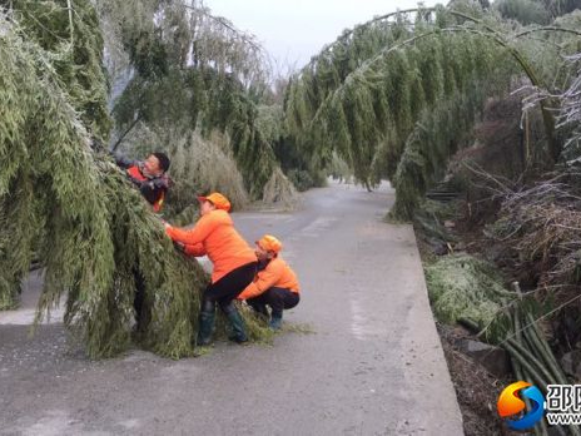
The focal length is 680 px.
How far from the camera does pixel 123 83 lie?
14992 mm

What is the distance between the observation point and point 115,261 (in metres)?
5.69

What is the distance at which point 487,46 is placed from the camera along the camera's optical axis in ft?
38.0

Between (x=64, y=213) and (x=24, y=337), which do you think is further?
(x=24, y=337)

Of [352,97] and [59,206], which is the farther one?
[352,97]

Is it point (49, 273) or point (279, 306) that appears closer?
point (49, 273)

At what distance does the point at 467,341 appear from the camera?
696 cm

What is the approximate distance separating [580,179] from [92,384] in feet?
24.1

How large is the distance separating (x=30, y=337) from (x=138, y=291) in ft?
3.64

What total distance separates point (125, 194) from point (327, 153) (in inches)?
256

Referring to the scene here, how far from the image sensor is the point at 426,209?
16728 millimetres

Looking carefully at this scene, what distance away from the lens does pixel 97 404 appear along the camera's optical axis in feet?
15.4

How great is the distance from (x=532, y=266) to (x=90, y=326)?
649 centimetres

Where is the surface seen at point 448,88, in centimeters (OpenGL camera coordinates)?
(275, 225, -1182)

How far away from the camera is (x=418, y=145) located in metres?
14.1

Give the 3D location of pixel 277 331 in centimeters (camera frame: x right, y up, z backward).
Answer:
(-12, -106, -639)

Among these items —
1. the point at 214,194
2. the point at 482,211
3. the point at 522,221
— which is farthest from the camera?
the point at 482,211

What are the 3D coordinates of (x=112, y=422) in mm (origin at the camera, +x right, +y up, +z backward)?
(-1147, -1317, -4410)

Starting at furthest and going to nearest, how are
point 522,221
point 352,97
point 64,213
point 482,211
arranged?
1. point 482,211
2. point 352,97
3. point 522,221
4. point 64,213

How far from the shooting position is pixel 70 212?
508cm

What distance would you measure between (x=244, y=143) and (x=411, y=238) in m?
5.26

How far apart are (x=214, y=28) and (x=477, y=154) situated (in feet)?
19.9

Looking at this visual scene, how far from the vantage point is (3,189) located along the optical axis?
4949 mm
